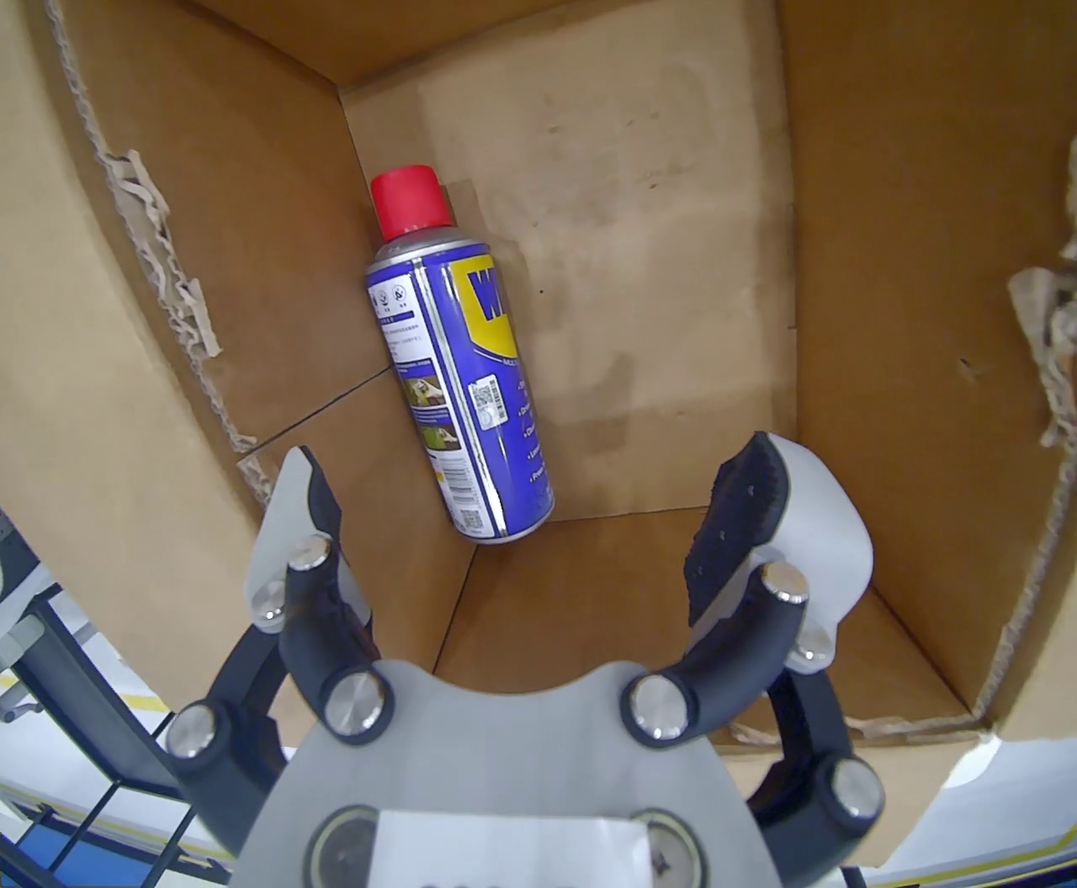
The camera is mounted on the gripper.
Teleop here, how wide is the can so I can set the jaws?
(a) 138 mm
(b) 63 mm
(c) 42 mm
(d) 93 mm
(b) 63 mm
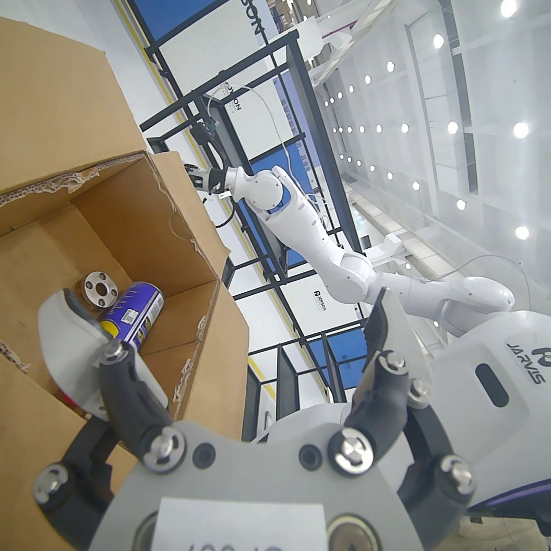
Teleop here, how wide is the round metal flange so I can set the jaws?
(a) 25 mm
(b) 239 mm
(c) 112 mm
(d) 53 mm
(d) 53 mm
